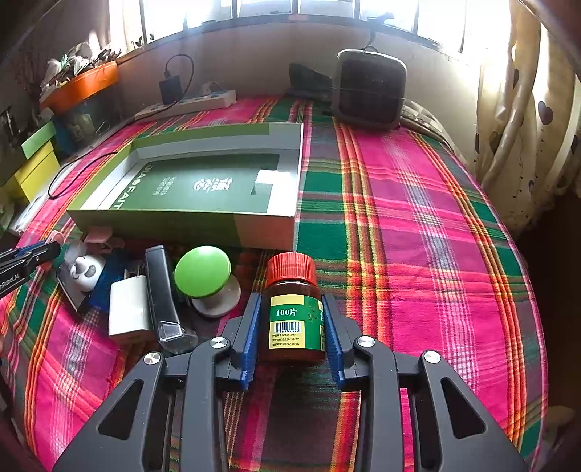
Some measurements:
<question>Would a leftward swipe starting at the brown pill bottle at (291, 338), as seen by the camera, head toward the green round lid? Return JSON.</question>
<answer>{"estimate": "yes"}</answer>
<question>Which side of the brown pill bottle at (291, 338), right or left from the camera's view, can a gripper come in from sideways with no risk of bumping the green round lid? Return JSON.</question>
<answer>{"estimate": "right"}</answer>
